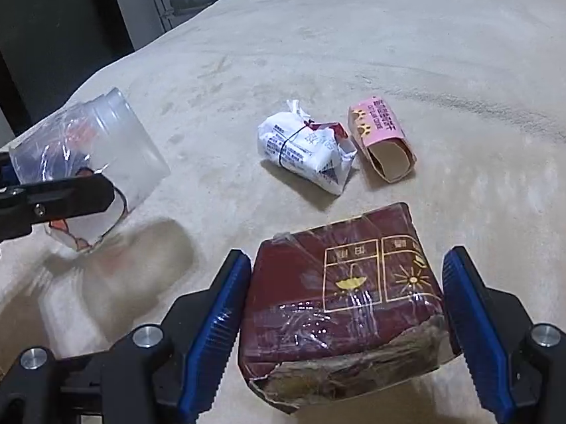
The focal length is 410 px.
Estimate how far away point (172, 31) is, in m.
0.663
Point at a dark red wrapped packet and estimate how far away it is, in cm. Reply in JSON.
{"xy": [344, 307], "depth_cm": 10.0}
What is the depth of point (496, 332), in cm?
7.4
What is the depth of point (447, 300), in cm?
10.3
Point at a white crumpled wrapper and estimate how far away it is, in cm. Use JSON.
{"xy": [305, 152], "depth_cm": 25.2}
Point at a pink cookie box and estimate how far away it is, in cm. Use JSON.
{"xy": [382, 145], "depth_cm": 23.8}
